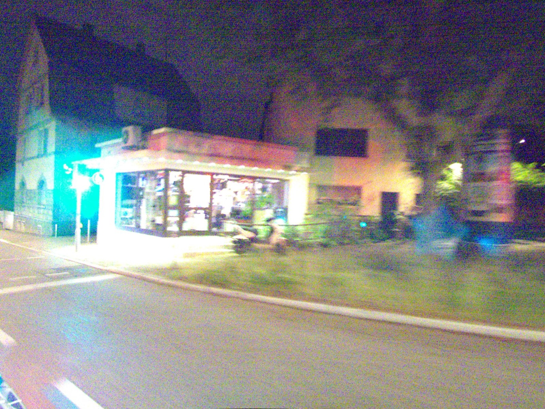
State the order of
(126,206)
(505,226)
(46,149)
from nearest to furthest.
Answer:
1. (505,226)
2. (126,206)
3. (46,149)

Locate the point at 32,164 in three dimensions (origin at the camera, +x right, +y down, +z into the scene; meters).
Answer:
(-15.83, -2.57, 21.65)

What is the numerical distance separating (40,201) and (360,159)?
1943 centimetres

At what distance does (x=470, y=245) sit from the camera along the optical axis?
997cm

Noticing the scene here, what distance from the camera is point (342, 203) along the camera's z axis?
13.5 meters

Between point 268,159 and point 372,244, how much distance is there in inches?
193

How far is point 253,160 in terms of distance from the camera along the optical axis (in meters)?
12.7

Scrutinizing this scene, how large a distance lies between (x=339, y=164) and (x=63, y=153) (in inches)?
607

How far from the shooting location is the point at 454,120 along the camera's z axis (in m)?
18.1

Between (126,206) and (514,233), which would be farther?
(126,206)

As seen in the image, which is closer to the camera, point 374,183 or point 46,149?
point 374,183

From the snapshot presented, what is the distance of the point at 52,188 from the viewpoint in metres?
18.6

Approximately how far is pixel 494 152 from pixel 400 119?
4.51 m

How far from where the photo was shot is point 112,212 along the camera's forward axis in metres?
13.5

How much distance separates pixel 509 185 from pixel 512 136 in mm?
1310

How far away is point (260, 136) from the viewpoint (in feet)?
114

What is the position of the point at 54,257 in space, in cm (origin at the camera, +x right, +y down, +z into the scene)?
(-740, 176, 1119)

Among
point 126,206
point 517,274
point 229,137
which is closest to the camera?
point 517,274

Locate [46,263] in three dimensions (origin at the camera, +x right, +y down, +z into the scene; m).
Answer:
(-6.75, 1.70, 9.85)

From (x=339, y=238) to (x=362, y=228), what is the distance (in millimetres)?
1507

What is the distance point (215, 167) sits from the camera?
11838 millimetres

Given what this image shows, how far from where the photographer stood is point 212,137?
38.1 feet

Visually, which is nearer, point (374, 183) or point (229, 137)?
point (229, 137)
